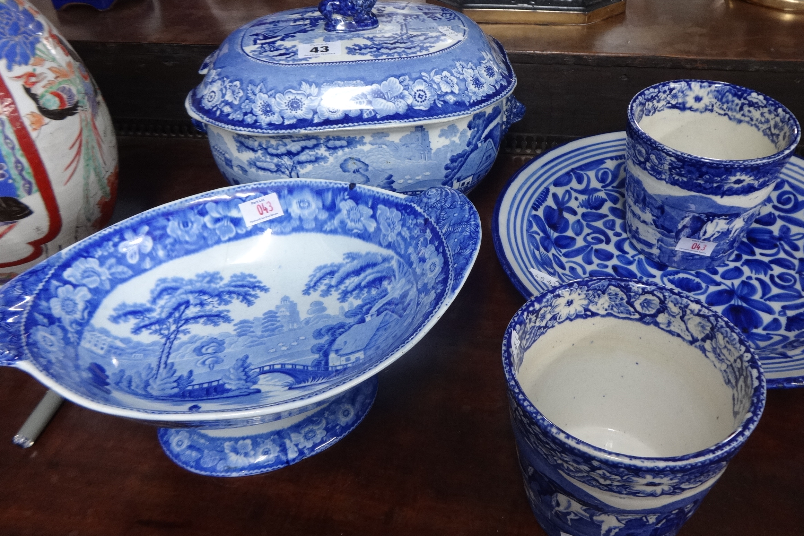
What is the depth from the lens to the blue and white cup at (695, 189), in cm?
55.9
